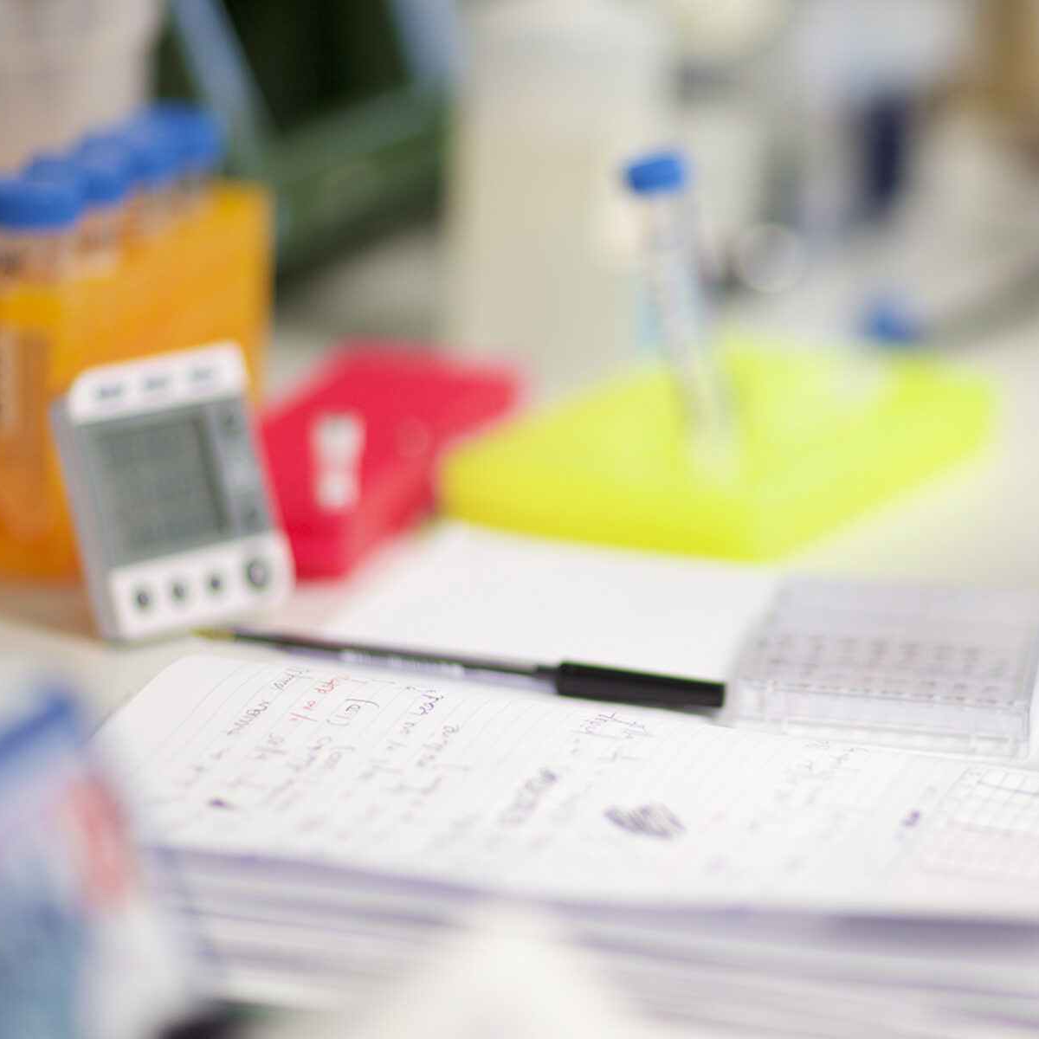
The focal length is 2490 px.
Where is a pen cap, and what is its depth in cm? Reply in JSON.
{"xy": [633, 687], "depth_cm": 72.9}
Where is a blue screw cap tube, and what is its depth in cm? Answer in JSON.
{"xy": [684, 311], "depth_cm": 88.8}
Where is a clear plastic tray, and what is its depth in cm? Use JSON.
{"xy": [894, 665], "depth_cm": 74.0}
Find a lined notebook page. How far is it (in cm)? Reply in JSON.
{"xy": [630, 798], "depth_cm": 64.1}
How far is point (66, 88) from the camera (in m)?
0.898
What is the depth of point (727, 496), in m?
0.853
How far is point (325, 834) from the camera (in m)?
0.623
